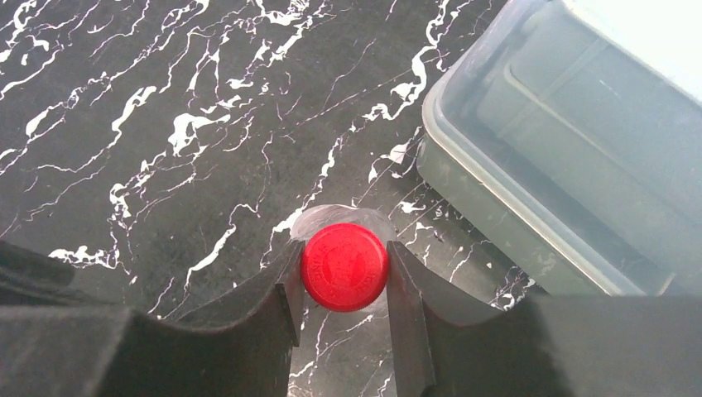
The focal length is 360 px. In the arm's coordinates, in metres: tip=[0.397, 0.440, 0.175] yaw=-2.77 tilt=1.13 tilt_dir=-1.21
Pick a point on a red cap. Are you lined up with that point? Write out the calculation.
Red cap: at (344, 255)
Where the gripper would land if lowered straight down: (347, 248)
Gap right in the image ≈ -0.001 m
Gap up in the image ≈ -0.005 m
Image right, in the arm's axes = (cos(yaw), sin(yaw)) = (cos(-2.77), sin(-2.77)) = (-0.932, -0.363)
Image up, in the arm's axes = (-sin(yaw), cos(yaw)) = (0.363, -0.932)
Move = gap right × image right + gap up × image up = -0.001 × (-0.932, -0.363) + (-0.005) × (0.363, -0.932) = (-0.001, 0.005) m
Goal = tip + move = (0.397, 0.440) + (-0.001, 0.005) = (0.396, 0.445) m
Length of the move = √((-0.001)² + 0.005²) = 0.005 m
Lined up (within 0.02 m)? 0.005 < 0.02, so yes
